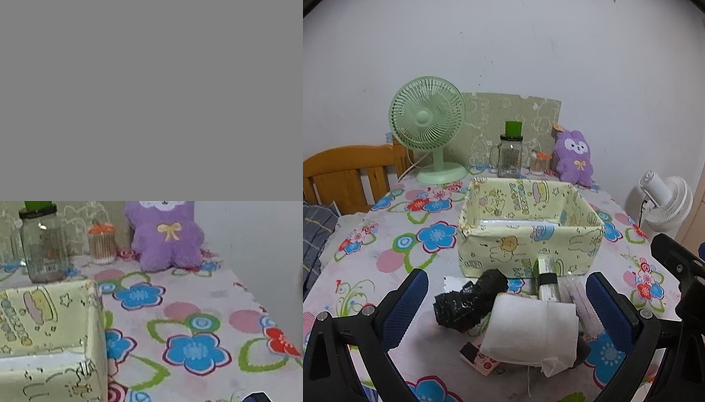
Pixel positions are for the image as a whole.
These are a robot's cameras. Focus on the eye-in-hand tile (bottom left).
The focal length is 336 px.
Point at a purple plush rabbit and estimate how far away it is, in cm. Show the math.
Pixel: (167, 220)
Edge pixels: (132, 229), (194, 215)
Size in the image = √((194 - 132)² + (229 - 215)²) = 64 px
Actual size ≈ 12.3 cm
Distance = focal length · actual size / size in the image = 336 · 12.3 / 64 = 64.6 cm
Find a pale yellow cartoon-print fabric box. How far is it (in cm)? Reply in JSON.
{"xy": [12, 359], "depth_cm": 38.9}
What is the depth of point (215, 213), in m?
0.717
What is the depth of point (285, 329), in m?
0.866
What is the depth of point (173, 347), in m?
0.400
